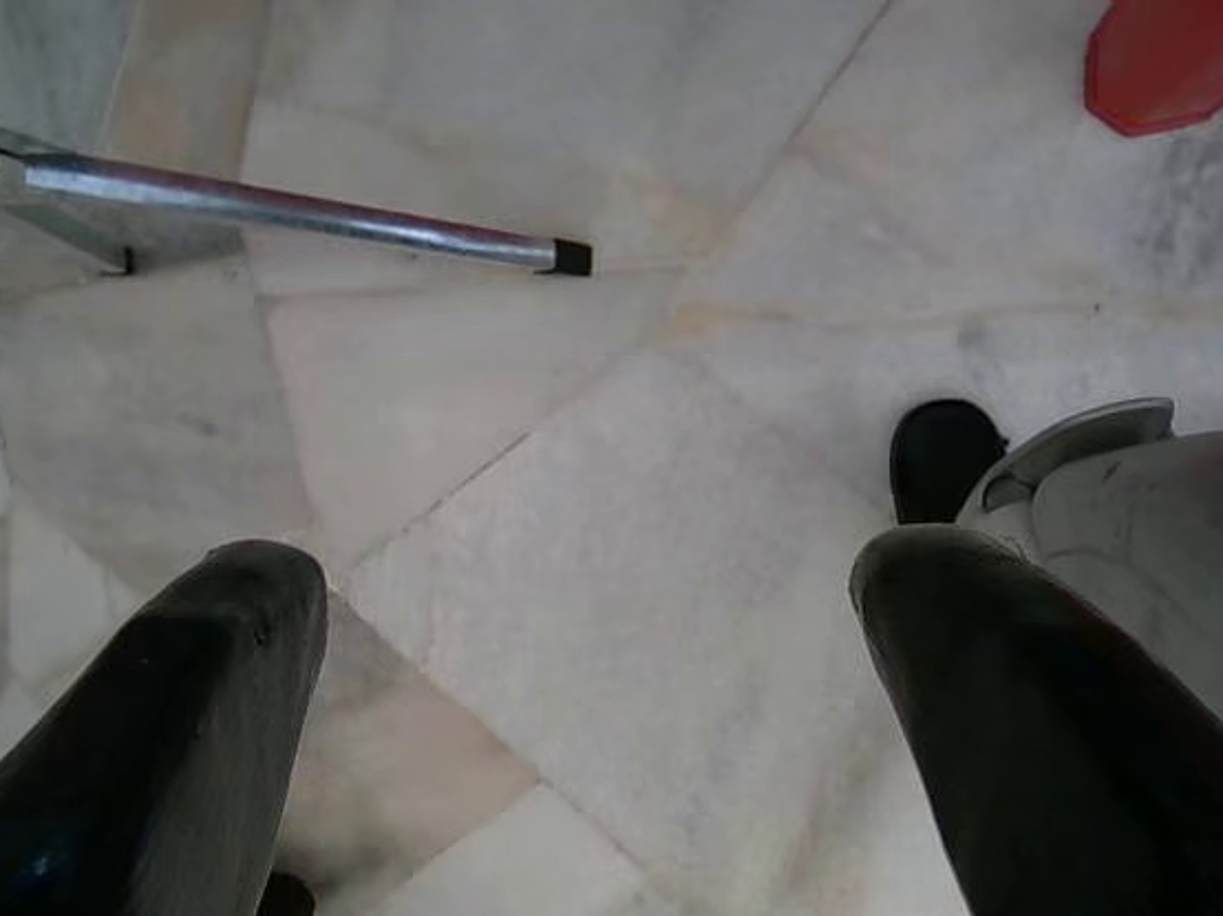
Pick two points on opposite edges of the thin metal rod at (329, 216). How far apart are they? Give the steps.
Physical size ≈ 32.1 cm
Opposite edges: (24, 166), (557, 255)
Size in pixels = sqrt((557 - 24)^2 + (255 - 166)^2) = 540 px
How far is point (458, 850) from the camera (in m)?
0.725
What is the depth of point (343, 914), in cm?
76.6
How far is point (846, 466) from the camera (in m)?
0.613
